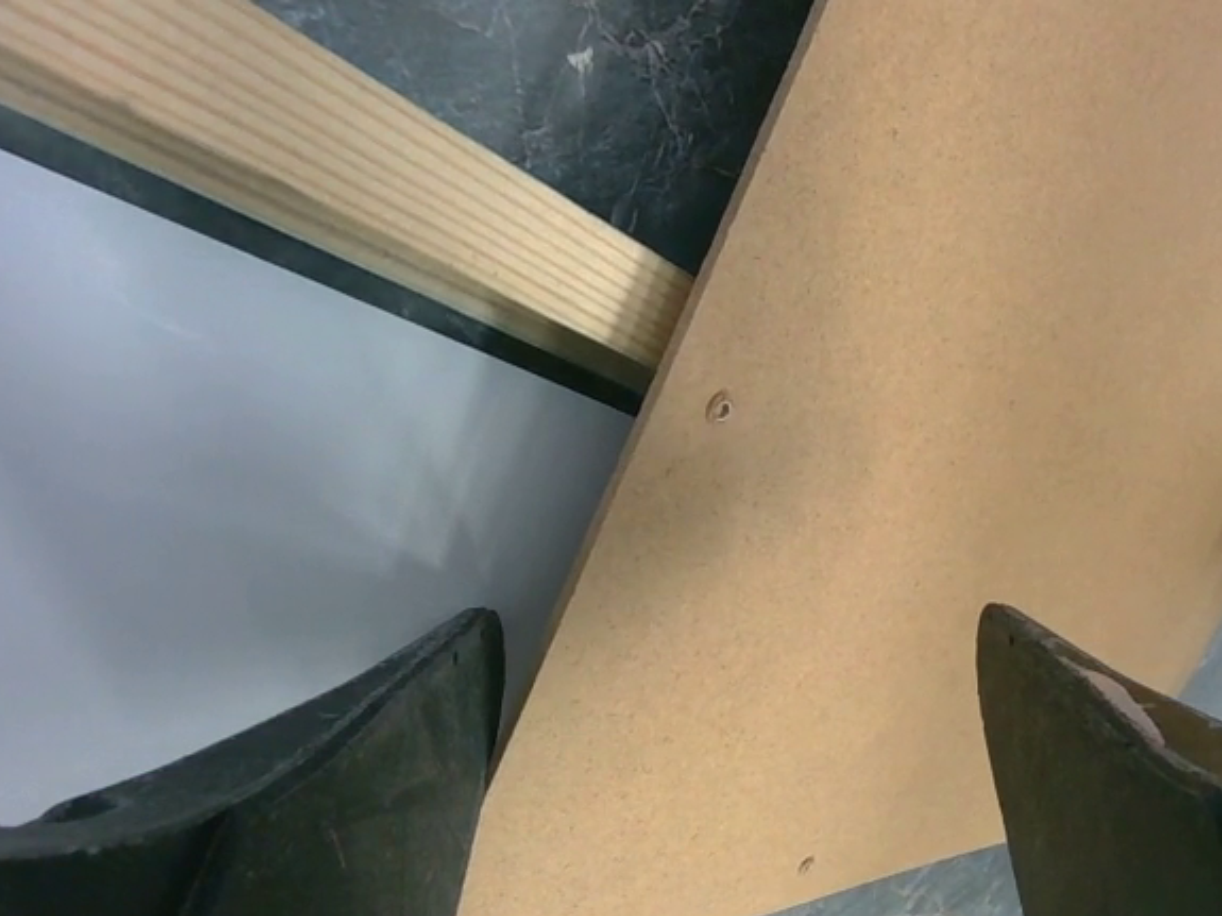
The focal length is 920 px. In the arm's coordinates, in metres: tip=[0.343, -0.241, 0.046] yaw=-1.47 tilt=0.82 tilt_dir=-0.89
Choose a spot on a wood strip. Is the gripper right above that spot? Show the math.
Wood strip: at (175, 79)
Where the gripper would land: (694, 600)
Offset right in the image ≈ -0.058 m
Offset up in the image ≈ 0.082 m
Image right, in the arm's axes = (cos(yaw), sin(yaw)) = (cos(-1.47), sin(-1.47)) = (0.101, -0.995)
Image up, in the arm's axes = (-sin(yaw), cos(yaw)) = (0.995, 0.101)
Move = offset right × image right + offset up × image up = -0.058 × (0.101, -0.995) + 0.082 × (0.995, 0.101) = (0.076, 0.066) m
Goal = tip + move = (0.343, -0.241) + (0.076, 0.066) = (0.419, -0.175) m
Distance to move = √(0.076² + 0.066²) = 0.101 m
Lined up (within 0.02 m)? 0.101 ≥ 0.02, so no
